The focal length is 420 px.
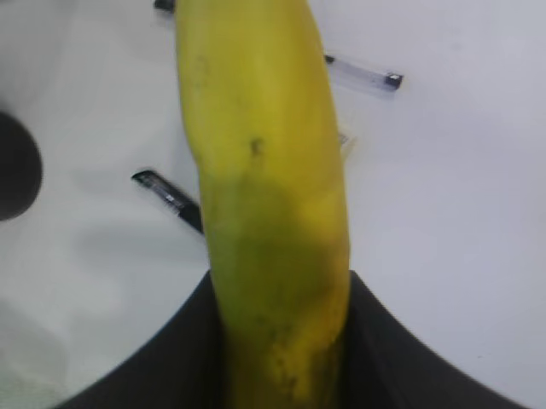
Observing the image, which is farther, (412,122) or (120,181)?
(120,181)

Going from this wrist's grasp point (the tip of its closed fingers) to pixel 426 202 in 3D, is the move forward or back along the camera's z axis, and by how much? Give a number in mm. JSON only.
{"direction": "forward", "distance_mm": 123}

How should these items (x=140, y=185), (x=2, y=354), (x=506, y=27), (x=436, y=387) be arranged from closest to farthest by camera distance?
(x=436, y=387)
(x=506, y=27)
(x=140, y=185)
(x=2, y=354)

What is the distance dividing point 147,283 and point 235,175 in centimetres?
22.9

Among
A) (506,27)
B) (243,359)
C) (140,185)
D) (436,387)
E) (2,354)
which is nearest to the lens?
(436,387)

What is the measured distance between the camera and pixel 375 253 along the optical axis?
0.827ft

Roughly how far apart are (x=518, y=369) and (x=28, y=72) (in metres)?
0.35

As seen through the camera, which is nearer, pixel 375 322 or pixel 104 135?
pixel 375 322

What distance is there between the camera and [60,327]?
0.30 m

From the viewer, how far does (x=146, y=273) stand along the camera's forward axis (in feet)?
0.93

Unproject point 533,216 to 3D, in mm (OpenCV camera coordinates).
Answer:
(144, 14, 234)

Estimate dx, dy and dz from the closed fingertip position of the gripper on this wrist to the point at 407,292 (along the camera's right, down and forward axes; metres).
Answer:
(0.077, 0.026, 0.132)

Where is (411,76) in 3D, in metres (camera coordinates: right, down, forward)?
(0.077, -0.064, 0.236)

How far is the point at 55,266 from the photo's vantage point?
0.29 meters

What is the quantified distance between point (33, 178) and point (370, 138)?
21.9 cm

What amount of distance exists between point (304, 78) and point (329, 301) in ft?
0.15

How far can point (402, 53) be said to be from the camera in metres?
0.24

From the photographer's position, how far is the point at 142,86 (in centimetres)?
26.6

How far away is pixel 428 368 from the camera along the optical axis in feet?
0.24

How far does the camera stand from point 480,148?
23.4cm

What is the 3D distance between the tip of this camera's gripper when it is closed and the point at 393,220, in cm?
14.6

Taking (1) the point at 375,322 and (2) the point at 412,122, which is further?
(2) the point at 412,122

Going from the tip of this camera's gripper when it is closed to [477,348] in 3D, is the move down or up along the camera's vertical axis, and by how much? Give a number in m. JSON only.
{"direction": "down", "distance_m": 0.058}

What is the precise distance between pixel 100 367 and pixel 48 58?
214 mm

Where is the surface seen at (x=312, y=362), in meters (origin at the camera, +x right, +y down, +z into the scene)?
(0.008, 0.035, 0.085)

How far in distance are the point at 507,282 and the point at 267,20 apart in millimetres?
229

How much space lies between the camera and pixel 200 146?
0.08 m
